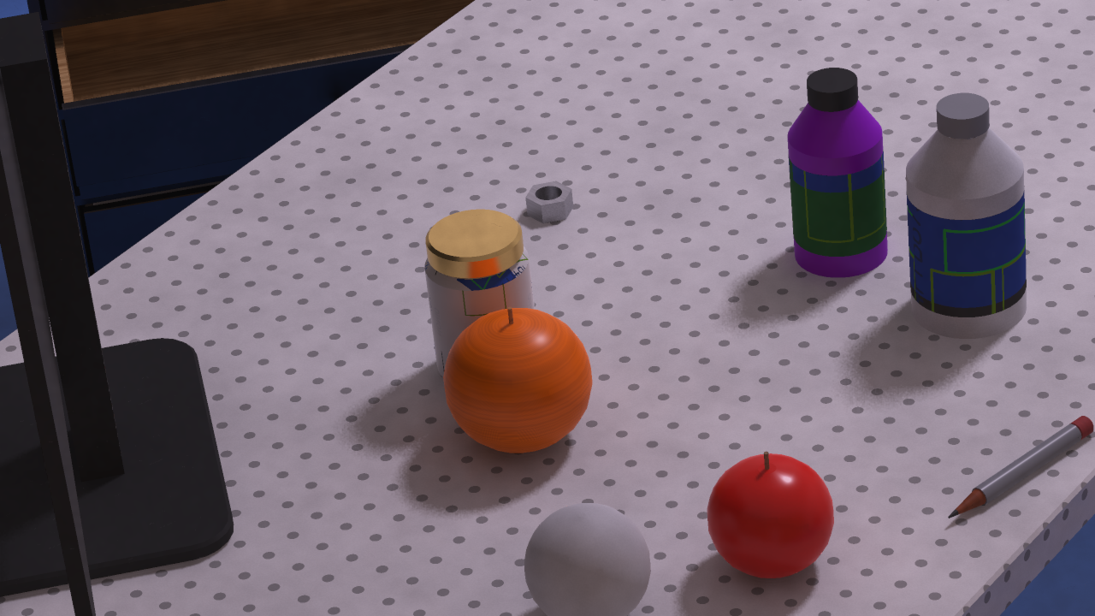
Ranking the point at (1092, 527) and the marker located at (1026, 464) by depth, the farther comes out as the point at (1092, 527).
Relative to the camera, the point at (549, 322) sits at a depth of 2.05 m.
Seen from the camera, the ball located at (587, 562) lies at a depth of 1.89 m.
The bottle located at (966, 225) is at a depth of 2.08 m.
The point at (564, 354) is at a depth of 2.03 m.
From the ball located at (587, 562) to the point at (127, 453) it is 0.33 m.
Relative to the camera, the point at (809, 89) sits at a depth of 2.15 m.
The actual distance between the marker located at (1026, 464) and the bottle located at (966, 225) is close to 0.16 m.
